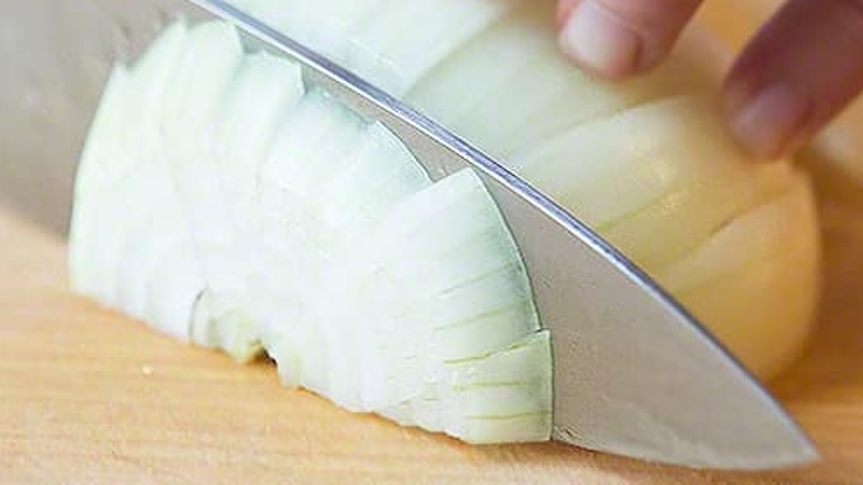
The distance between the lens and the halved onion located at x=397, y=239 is 0.257 m.
